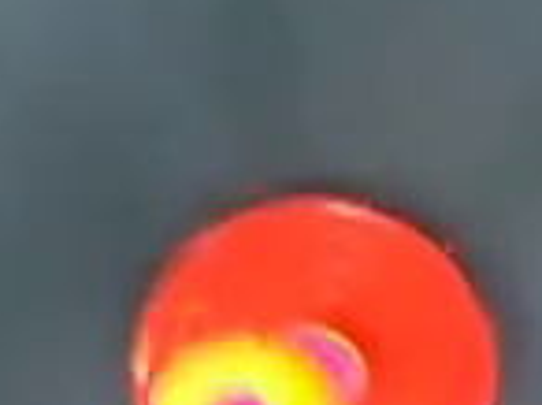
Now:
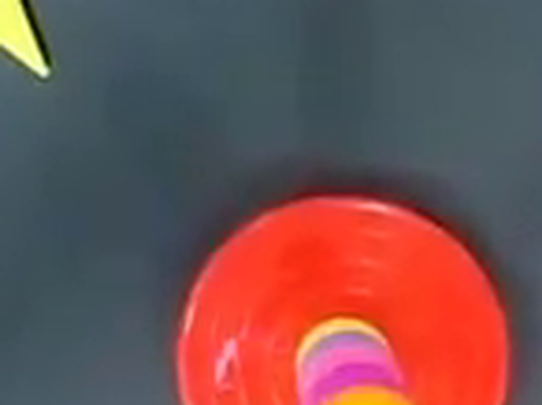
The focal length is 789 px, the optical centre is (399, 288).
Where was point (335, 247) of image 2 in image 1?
[290, 255]
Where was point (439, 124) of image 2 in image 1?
[380, 112]
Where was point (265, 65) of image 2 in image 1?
[192, 83]
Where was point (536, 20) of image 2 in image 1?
out of view
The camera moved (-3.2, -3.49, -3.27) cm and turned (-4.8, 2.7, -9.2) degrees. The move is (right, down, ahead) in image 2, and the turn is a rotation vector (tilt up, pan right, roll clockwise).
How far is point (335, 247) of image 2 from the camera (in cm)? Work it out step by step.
In image 1: (290, 255)
Lens distortion: small
With the camera's turn undone = (290, 255) rotated by (4.8, -2.7, 9.2) degrees = (263, 168)
Shift in y = 168 − 247 = -79 px
Pixels from centre = 168 − 288 = -120 px
Depth = (focal length × move down − pixels from centre × move ahead) ÷ shift = (789 × (-3.49) − (-120) × (-3.27)) ÷ (-79) = (-2753.61 − 392.4) ÷ (-79) = -3146.01 ÷ (-79) = 39.8 cm
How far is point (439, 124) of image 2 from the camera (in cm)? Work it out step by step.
In image 1: (380, 112)
Lens distortion: small
With the camera's turn undone = (380, 112) rotated by (4.8, -2.7, 9.2) degrees = (377, 37)
Shift in y = 37 − 124 = -87 px
Pixels from centre = 37 − 288 = -251 px
Depth = (focal length × move down − pixels from centre × move ahead) ÷ shift = (789 × (-3.49) − (-251) × (-3.27)) ÷ (-87) = (-2753.61 − 820.77) ÷ (-87) = -3574.38 ÷ (-87) = 41.1 cm
